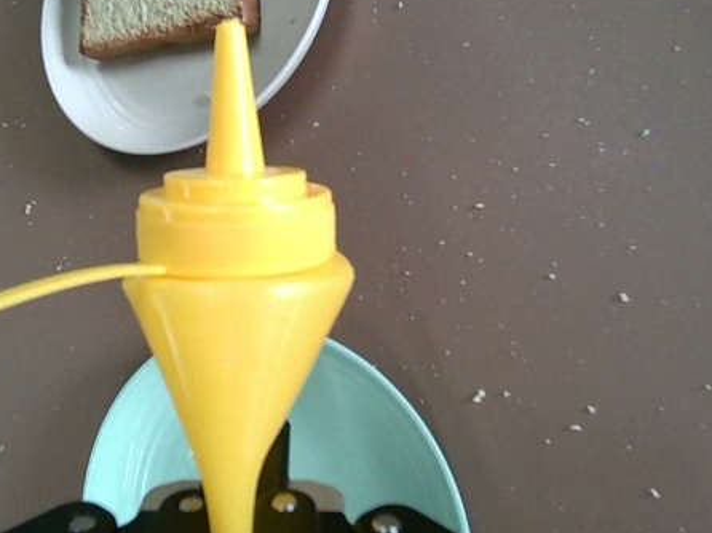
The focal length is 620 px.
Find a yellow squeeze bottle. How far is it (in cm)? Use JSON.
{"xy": [238, 315], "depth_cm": 10.7}
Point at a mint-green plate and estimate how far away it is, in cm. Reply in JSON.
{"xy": [363, 442], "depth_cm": 27.4}
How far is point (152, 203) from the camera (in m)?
0.114
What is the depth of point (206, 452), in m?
0.111
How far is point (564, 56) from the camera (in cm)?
26.8
